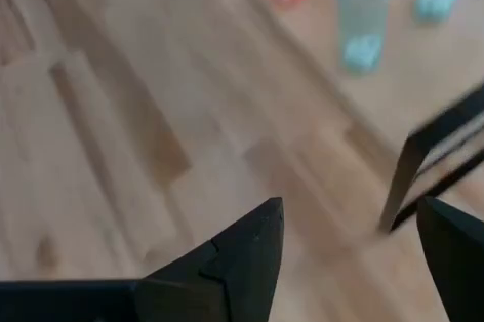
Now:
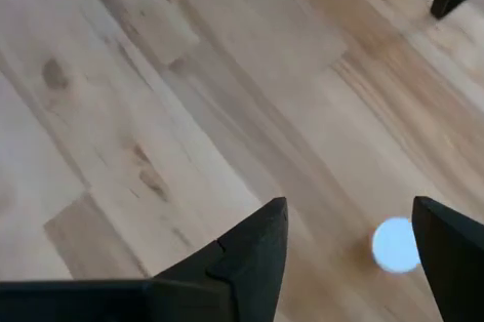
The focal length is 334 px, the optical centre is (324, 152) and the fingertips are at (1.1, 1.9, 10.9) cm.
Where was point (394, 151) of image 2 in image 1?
out of view
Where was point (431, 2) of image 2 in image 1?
[379, 218]
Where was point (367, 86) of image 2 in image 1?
[316, 300]
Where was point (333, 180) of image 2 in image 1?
out of view
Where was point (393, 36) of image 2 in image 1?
[345, 249]
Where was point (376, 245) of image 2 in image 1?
out of view
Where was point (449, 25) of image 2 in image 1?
[395, 241]
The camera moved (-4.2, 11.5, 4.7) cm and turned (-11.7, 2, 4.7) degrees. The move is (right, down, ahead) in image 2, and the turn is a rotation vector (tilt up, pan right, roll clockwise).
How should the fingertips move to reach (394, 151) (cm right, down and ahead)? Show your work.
Match in image 1: out of view, so can't triangulate
Depth ≈ 24.0 cm
Right of the camera = (x − centre x) × depth / focal length = (394 − 324) × 24.0 / 334 = 5.0 cm
Down from the camera = (y − centre y) × depth / focal length = (151 − 152) × 24.0 / 334 = -0.1 cm
From the fingertips = (right, down, depth) − fingertips = (5.0, -0.1, 24.0) − (1.1, 1.9, 10.9) = (3.9, -2.0, 13.1) cm
Would the fingertips close on that exact spot? no
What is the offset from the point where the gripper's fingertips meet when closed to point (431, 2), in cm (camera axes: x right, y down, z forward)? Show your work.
Match in image 1: (379, 218)
Lens distortion: small
With the camera's turn undone = (379, 218) rotated by (11.7, -2, -4.7) degrees = (369, 145)
Disparity in y = 145 − 2 = 143 px
Pixels from centre = 145 − 152 = -7 px
Depth = (focal length × move down − pixels from centre × move ahead) / disparity = (334 × 11.5 − (-7) × 4.7) / 143 = (3841 − (-32.9)) / 143 = 3873.9 / 143 = 27.1 cm
Right of the camera ≈ 8.8 cm
Down from the camera ≈ -12.3 cm
From the fingertips = (right, down, depth) − fingertips = (8.8, -12.3, 27.1) − (1.1, 1.9, 10.9) = (7.7, -14.2, 16.2) cm
Would the fingertips close on that exact spot? no
